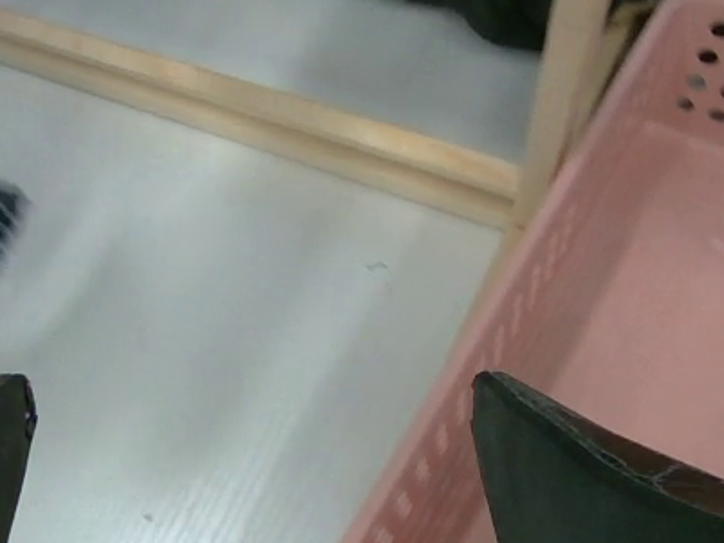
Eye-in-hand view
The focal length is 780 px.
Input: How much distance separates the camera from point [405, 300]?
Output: ~0.376 m.
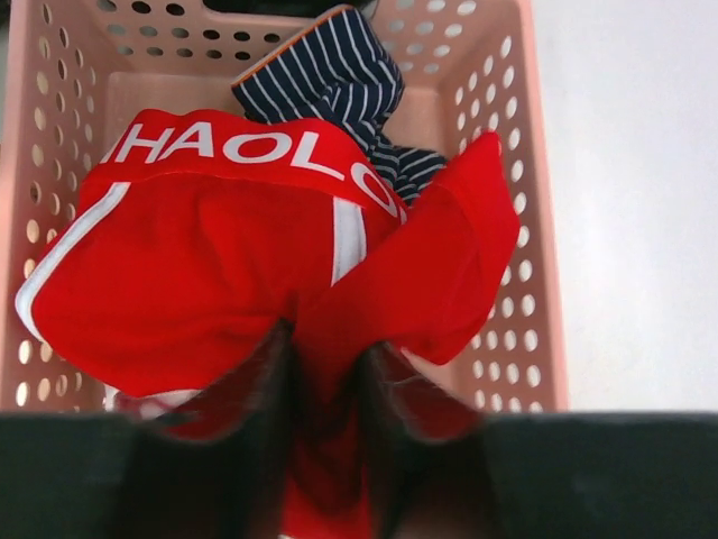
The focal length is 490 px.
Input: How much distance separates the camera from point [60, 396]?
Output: ~0.192 m.
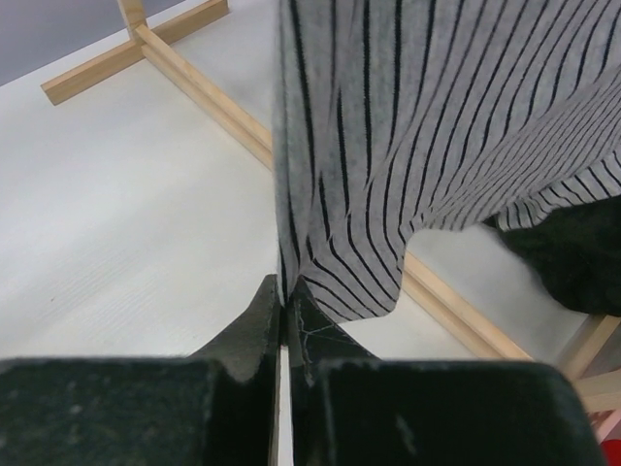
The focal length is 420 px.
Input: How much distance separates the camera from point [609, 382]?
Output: ~0.286 m.
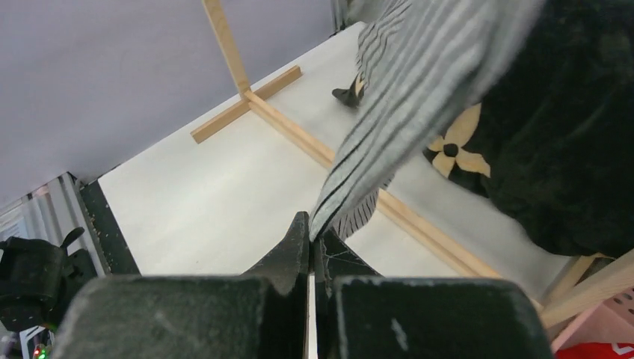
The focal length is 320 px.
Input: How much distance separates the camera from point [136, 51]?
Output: ~0.598 m.
